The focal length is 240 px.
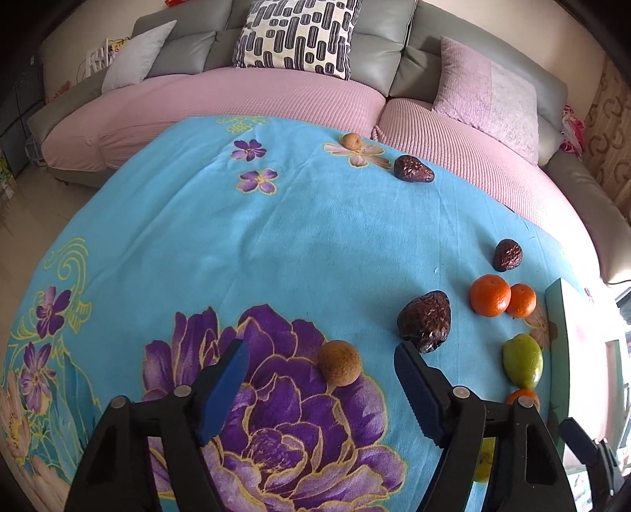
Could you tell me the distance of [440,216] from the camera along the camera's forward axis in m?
0.235

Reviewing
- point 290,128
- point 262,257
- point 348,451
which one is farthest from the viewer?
point 290,128

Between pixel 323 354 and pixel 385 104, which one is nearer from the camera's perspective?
pixel 323 354

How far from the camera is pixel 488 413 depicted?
61 mm

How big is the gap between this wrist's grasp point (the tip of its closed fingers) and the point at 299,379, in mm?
27

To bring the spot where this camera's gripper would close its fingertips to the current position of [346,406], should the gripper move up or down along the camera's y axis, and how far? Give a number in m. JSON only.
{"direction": "down", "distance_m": 0.041}

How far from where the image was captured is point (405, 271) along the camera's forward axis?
189 mm

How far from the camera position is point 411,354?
101 mm

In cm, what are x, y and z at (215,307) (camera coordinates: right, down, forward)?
(-6.7, 1.9, 14.5)

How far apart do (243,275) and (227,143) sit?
190 mm

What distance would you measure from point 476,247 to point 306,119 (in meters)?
0.337

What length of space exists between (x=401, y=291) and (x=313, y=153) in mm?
189

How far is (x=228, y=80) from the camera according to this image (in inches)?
17.02

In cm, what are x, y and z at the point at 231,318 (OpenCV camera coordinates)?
(-5.5, 2.6, 14.3)

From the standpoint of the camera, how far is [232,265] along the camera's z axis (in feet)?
0.539

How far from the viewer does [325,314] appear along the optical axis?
6.21 inches

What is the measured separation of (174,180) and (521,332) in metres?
0.383

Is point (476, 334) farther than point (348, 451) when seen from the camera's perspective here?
Yes

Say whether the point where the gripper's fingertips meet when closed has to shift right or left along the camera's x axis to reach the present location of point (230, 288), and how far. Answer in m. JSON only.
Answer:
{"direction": "left", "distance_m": 0.060}

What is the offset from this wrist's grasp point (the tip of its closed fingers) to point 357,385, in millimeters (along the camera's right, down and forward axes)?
(23, 30, 5)

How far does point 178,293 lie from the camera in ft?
0.474

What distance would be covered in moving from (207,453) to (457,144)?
1.897ft

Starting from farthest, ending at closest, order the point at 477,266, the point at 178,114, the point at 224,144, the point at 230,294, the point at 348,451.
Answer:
1. the point at 178,114
2. the point at 224,144
3. the point at 477,266
4. the point at 230,294
5. the point at 348,451

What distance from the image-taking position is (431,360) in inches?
5.90

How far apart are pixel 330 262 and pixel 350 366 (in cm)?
8.2

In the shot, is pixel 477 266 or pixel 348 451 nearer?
pixel 348 451

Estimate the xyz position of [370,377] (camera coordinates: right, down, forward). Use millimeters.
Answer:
(31, 62, 139)
